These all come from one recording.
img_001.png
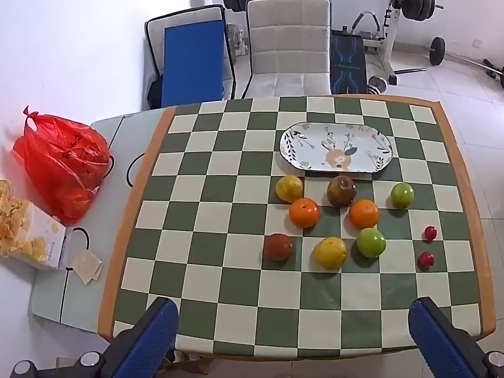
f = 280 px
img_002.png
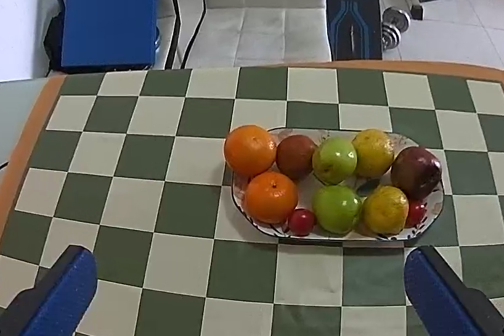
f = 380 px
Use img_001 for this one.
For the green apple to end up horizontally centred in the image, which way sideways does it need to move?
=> Left.
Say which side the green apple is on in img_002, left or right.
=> Right.
